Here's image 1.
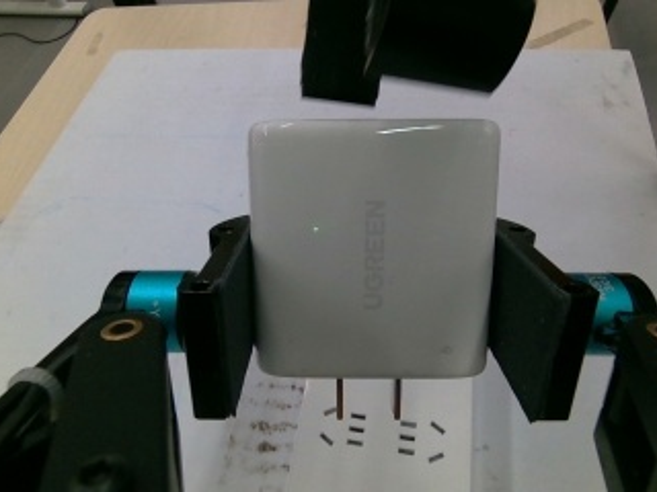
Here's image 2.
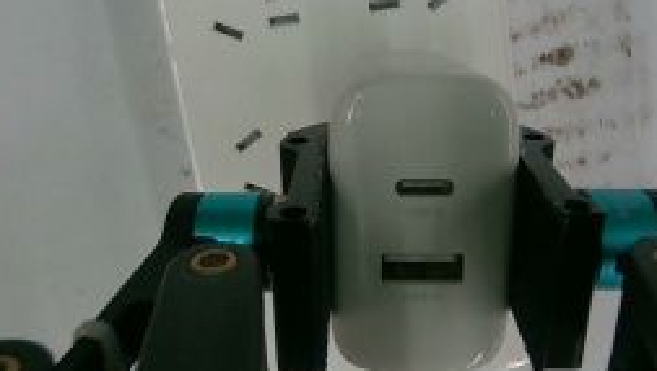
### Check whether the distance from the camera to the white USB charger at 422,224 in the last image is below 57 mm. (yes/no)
no

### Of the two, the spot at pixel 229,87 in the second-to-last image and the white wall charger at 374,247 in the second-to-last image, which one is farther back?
spot at pixel 229,87 in the second-to-last image

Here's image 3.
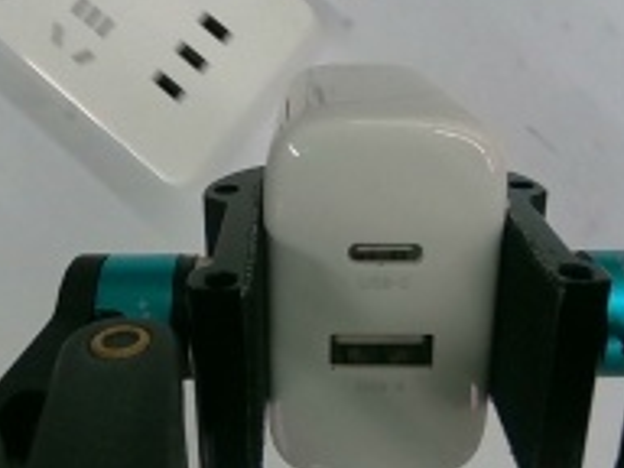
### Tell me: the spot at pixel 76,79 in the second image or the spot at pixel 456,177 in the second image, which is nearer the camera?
spot at pixel 456,177 in the second image

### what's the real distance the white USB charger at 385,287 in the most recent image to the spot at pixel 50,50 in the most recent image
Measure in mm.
218

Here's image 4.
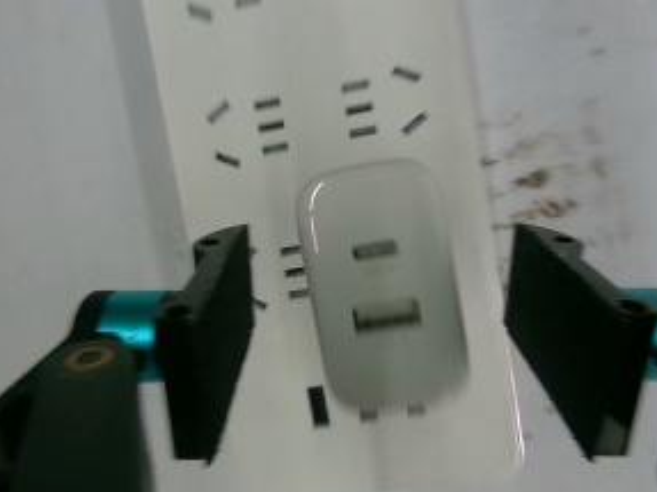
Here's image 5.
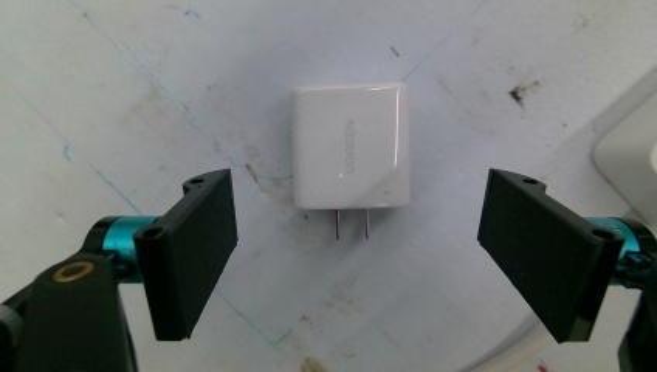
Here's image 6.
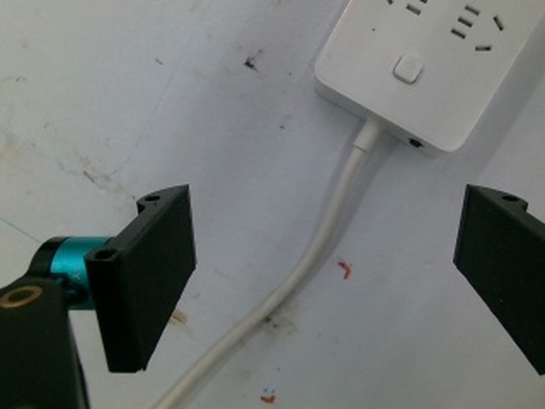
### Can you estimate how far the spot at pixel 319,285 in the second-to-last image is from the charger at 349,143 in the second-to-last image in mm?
74

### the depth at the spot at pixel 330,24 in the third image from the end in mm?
135

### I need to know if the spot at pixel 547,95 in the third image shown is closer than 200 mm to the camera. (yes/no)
no

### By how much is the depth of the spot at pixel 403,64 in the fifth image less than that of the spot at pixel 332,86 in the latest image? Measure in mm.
36

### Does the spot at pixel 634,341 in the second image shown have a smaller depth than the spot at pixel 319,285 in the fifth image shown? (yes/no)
yes

